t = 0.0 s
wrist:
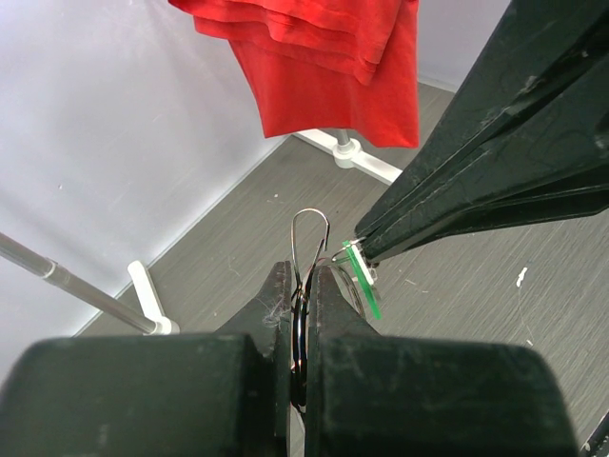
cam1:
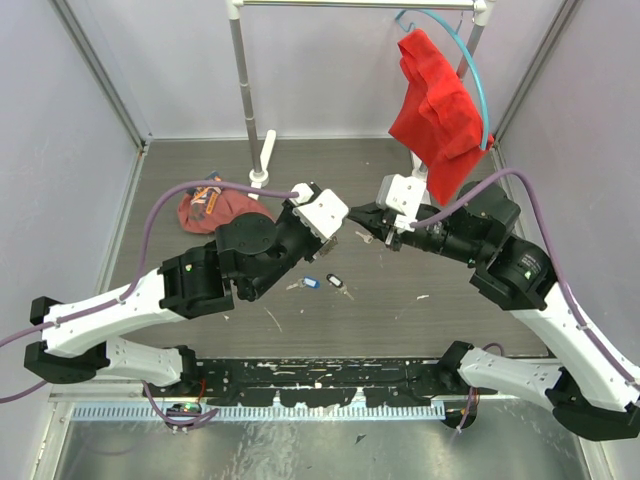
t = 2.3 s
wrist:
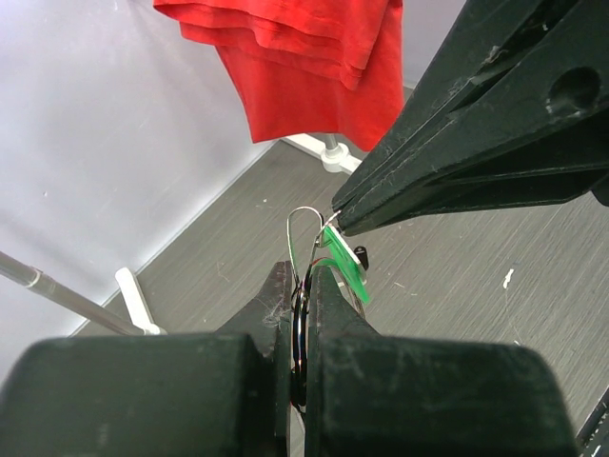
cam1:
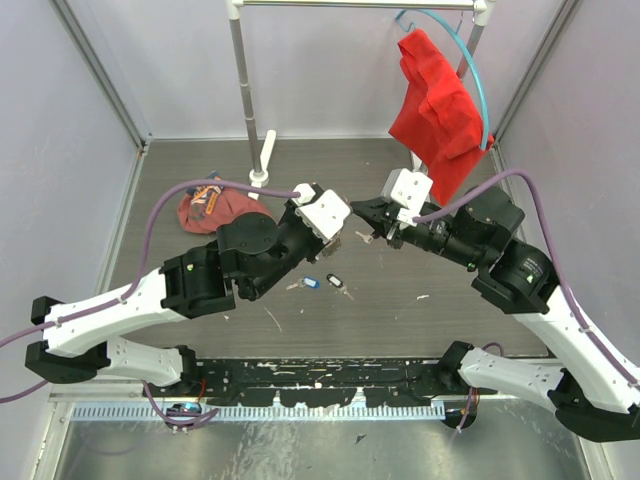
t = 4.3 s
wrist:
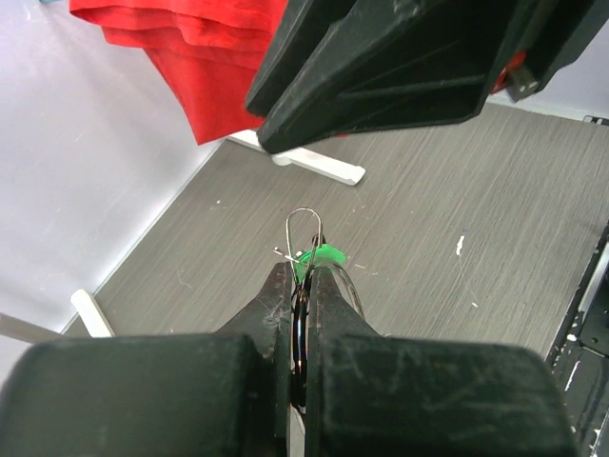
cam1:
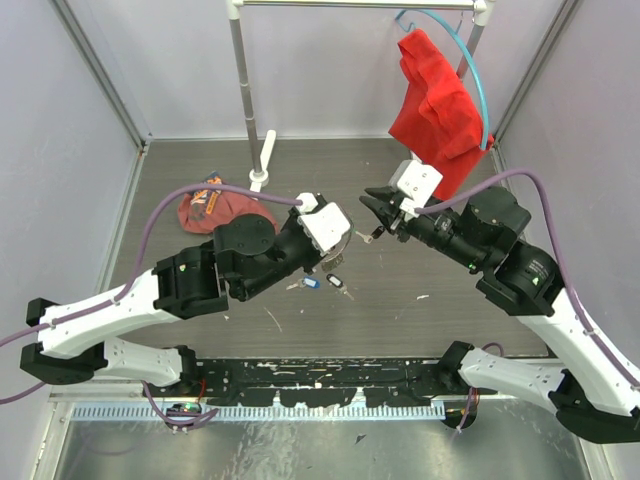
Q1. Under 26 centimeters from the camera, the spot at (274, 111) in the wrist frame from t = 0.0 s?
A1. Nope

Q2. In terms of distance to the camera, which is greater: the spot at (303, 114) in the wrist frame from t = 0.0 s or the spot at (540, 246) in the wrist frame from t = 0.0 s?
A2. The spot at (303, 114) in the wrist frame from t = 0.0 s

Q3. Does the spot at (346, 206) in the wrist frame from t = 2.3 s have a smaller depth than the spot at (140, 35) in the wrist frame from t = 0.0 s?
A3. Yep

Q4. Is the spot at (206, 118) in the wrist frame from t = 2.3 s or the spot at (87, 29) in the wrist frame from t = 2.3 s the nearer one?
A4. The spot at (87, 29) in the wrist frame from t = 2.3 s

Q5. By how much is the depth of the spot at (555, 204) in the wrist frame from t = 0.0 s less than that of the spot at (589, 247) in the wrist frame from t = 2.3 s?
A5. 39.0 centimeters

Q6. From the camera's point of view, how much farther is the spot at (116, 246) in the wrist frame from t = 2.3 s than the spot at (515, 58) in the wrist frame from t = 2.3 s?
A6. 65.4 centimeters

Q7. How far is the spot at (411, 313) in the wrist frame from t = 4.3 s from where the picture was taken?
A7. 52.2 centimeters

